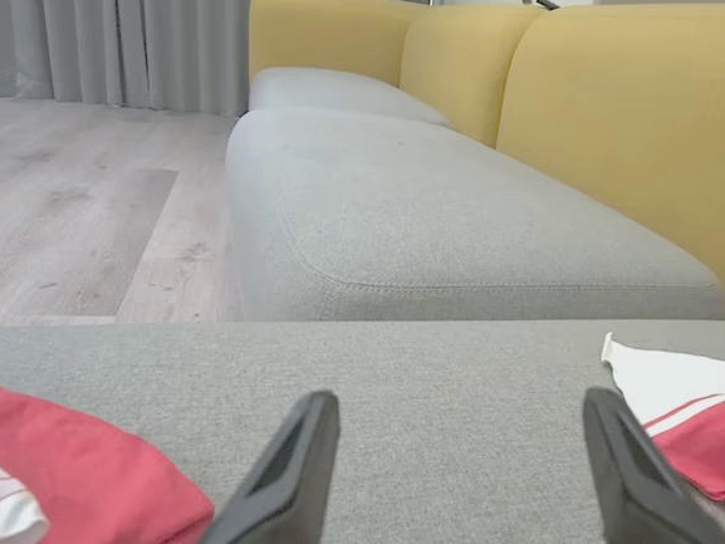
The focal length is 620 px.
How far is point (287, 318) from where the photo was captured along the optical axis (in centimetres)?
66.7

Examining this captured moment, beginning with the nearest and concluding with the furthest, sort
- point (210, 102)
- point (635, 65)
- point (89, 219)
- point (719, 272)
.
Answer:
1. point (719, 272)
2. point (635, 65)
3. point (89, 219)
4. point (210, 102)

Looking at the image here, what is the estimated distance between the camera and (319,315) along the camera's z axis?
64.0 cm

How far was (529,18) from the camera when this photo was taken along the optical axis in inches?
64.98

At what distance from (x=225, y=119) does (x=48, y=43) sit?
35.22 inches

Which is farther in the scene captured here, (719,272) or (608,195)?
(608,195)

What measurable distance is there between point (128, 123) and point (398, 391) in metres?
2.98

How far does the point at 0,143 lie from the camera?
2463mm

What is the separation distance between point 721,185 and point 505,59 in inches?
37.78

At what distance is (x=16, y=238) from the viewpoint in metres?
1.58

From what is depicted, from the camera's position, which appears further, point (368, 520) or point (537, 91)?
point (537, 91)

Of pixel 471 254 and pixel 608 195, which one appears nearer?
pixel 471 254

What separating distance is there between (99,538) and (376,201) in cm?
64.7

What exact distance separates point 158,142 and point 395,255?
228.7 centimetres

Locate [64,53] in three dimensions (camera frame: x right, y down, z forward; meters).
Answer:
(-1.428, -1.048, 3.380)

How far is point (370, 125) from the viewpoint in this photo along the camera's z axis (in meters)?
1.34

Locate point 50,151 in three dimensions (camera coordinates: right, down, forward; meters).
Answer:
(-1.084, -0.413, 2.414)

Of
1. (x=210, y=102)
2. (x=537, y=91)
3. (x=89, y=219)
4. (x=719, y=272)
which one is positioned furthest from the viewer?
(x=210, y=102)

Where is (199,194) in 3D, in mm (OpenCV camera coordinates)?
(-502, -236, 2084)

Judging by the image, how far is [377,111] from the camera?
1.83 m

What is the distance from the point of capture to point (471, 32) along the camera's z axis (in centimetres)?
190.3

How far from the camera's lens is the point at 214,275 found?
1.46m

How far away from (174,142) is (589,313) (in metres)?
2.39
